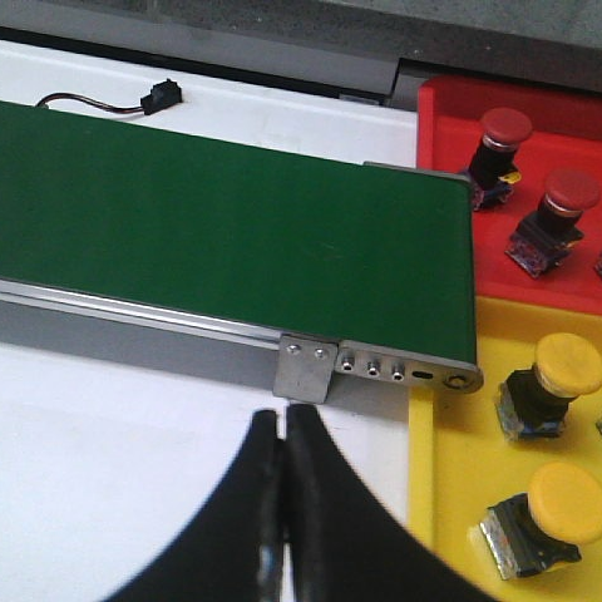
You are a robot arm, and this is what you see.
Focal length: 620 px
Tell me the width of the red button at <507, 126> in the real world.
(1) 3 cm
(2) 2 cm
=> 1
Which is nearer in depth, the small black connector at <164, 94> or the red button at <507, 126>?
(1) the small black connector
(2) the red button
=> 2
